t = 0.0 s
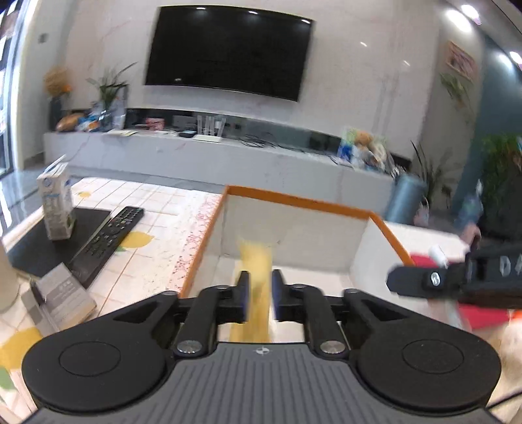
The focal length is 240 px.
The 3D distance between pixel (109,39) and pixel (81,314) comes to 2.35 m.
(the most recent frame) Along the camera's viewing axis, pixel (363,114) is 1.76 m out.
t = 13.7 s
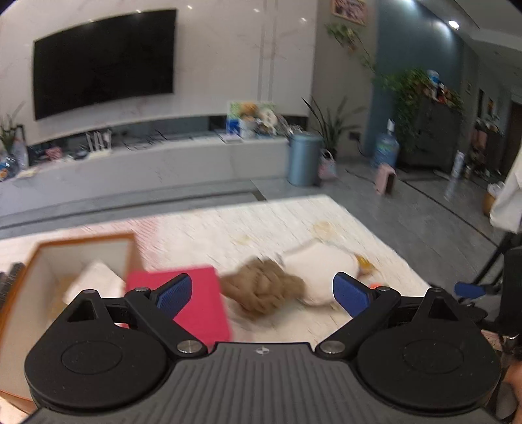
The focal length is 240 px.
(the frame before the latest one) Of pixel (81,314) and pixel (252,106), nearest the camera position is pixel (81,314).
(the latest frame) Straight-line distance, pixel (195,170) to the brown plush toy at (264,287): 1.53 m.
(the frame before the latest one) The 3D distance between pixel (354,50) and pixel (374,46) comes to 0.20 m.
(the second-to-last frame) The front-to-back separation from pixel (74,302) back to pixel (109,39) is 1.18 m.
